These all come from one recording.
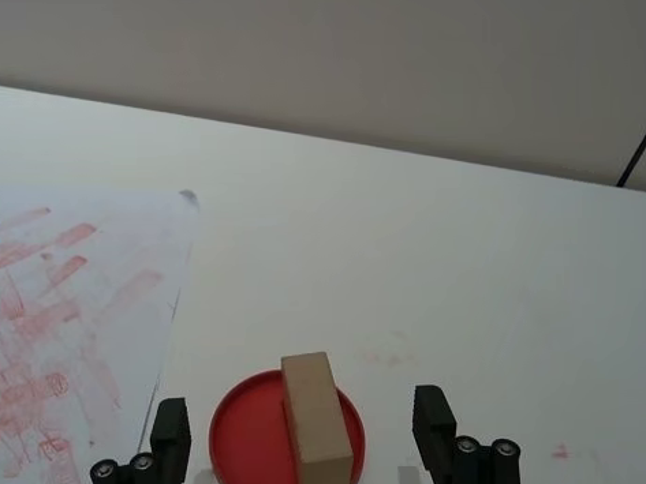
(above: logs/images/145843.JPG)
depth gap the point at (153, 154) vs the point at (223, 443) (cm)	14.8
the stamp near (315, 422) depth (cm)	19.2
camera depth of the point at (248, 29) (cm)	36.8
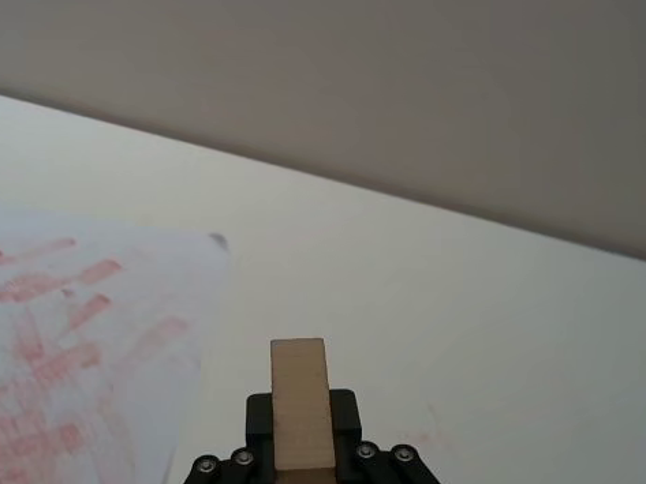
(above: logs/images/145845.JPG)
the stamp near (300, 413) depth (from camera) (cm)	15.6
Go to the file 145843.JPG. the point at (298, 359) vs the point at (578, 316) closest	point at (298, 359)
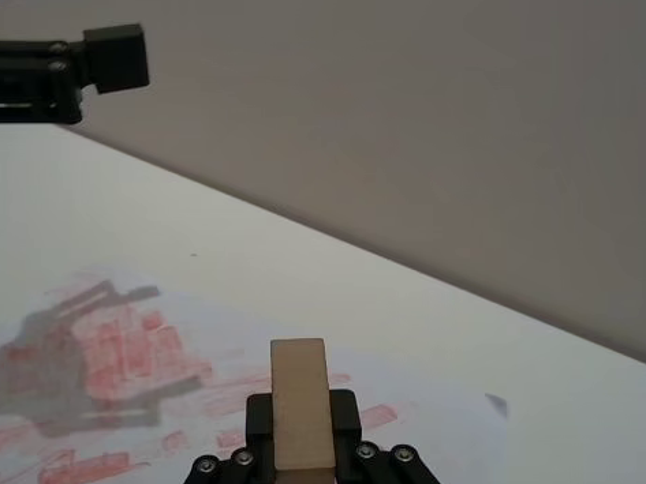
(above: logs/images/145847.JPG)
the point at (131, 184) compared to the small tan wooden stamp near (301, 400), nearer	small tan wooden stamp near (301, 400)
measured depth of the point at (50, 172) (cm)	45.9
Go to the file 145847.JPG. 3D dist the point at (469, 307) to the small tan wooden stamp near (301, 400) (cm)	23.4
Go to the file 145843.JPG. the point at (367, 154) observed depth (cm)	38.2
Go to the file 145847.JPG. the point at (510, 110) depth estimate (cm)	33.9
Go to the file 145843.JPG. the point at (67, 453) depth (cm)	20.9
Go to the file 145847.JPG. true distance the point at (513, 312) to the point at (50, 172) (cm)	39.3
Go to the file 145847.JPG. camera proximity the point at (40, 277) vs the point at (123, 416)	point at (123, 416)
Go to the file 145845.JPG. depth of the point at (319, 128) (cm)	38.3
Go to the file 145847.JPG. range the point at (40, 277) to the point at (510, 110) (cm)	32.2
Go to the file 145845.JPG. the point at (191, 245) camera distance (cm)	31.8
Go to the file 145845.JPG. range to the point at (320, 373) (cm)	16.6
